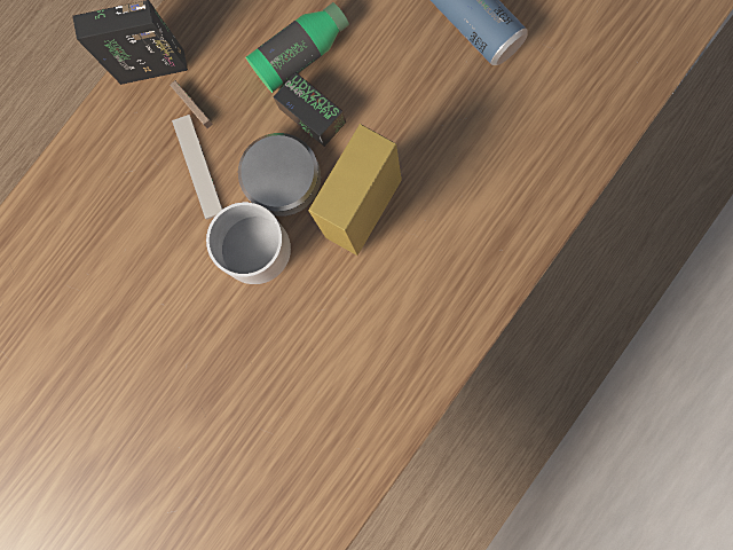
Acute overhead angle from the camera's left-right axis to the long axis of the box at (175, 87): 50 degrees
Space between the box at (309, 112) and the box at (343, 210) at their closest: 5.0 cm
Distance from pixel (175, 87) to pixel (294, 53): 13.7 cm
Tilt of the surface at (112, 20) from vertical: 90 degrees
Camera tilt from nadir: 9 degrees
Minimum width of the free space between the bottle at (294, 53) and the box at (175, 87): 7.2 cm
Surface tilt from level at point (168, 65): 90 degrees
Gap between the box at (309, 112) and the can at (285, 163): 1.4 cm
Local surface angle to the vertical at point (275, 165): 90 degrees
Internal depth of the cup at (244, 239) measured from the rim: 6.1 cm
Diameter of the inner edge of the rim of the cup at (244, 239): 7.1 cm
